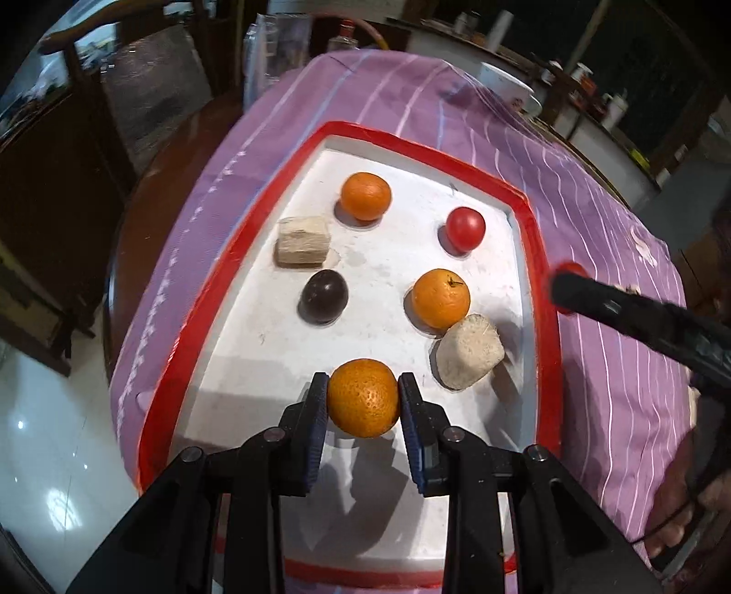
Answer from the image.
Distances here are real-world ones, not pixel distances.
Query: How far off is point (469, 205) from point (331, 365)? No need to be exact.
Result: ~8 inches
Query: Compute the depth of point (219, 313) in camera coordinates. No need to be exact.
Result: ~5 inches
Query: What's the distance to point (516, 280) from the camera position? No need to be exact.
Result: ~8 inches
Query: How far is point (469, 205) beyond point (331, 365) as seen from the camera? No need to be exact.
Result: ~4 inches
